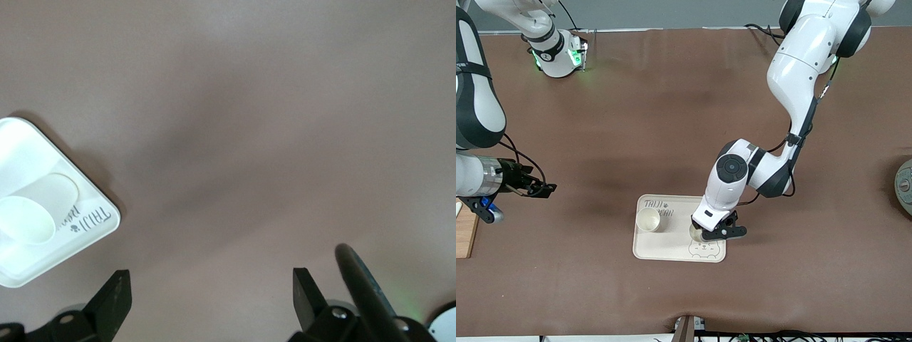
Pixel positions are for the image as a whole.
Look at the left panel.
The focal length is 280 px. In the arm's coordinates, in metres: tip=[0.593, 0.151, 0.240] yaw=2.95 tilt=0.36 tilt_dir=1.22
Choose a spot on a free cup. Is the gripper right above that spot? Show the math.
Free cup: at (29, 218)
Spot straight below the gripper: (229, 135)
Offset right in the picture ≈ -0.260 m
Offset up in the picture ≈ -0.085 m
Picture right, in the arm's axes = (cos(yaw), sin(yaw)) = (cos(2.95), sin(2.95)) = (-0.982, 0.190)
Picture up, in the arm's axes = (-sin(yaw), cos(yaw)) = (-0.190, -0.982)
Move = offset right × picture right + offset up × picture up = -0.260 × (-0.982, 0.190) + (-0.085) × (-0.190, -0.982) = (0.271, 0.034) m
New position = tip + move = (0.593, 0.151) + (0.271, 0.034) = (0.864, 0.185) m
Distance to move = √(0.271² + 0.034²) = 0.273 m
Lined up (within 0.02 m)? 0.273 ≥ 0.02, so no
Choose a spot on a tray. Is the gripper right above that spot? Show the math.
Tray: at (85, 221)
Spot straight below the gripper: (229, 135)
Offset right in the picture ≈ -0.239 m
Offset up in the picture ≈ -0.146 m
Picture right, in the arm's axes = (cos(yaw), sin(yaw)) = (cos(2.95), sin(2.95)) = (-0.982, 0.190)
Picture up, in the arm's axes = (-sin(yaw), cos(yaw)) = (-0.190, -0.982)
Move = offset right × picture right + offset up × picture up = -0.239 × (-0.982, 0.190) + (-0.146) × (-0.190, -0.982) = (0.262, 0.098) m
New position = tip + move = (0.593, 0.151) + (0.262, 0.098) = (0.855, 0.249) m
Distance to move = √(0.262² + 0.098²) = 0.280 m
Lined up (within 0.02 m)? 0.280 ≥ 0.02, so no
